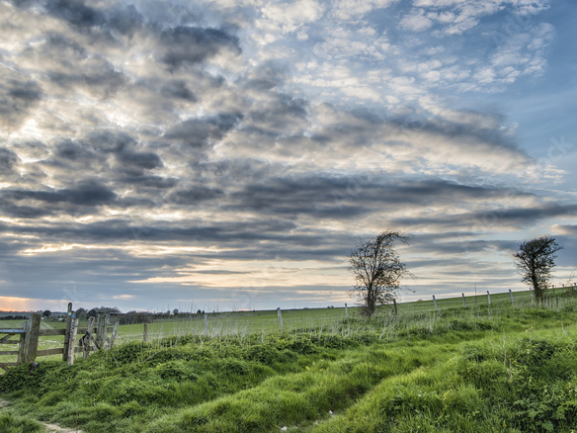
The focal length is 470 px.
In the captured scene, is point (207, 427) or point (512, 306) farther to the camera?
point (512, 306)

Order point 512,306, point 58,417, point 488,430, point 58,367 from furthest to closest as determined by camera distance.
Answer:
point 512,306, point 58,367, point 58,417, point 488,430

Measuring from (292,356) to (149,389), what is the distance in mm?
6202

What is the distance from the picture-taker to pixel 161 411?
40.8 feet

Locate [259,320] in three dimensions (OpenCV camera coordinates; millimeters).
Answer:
(-3614, 12484, 57833)

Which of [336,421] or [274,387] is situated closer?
[336,421]

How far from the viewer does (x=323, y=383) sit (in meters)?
13.5

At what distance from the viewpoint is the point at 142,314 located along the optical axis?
55538mm

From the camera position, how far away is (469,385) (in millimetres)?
10732

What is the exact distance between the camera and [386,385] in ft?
39.9

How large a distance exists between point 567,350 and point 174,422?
9.13 metres

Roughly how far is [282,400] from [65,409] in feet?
18.8

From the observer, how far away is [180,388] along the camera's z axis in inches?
551

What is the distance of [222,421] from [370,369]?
5.71 metres

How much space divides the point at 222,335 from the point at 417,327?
9.88 meters

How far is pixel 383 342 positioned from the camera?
2154 cm

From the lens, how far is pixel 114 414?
478 inches

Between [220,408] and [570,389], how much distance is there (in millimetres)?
7414

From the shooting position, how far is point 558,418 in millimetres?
9236

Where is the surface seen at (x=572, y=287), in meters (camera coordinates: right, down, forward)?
(34.59, 8.55, 59.36)

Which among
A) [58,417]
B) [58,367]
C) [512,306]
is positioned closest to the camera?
[58,417]

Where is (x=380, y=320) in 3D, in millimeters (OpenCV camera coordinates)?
(5869, 6650, 31033)

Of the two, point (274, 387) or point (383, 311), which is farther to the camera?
point (383, 311)
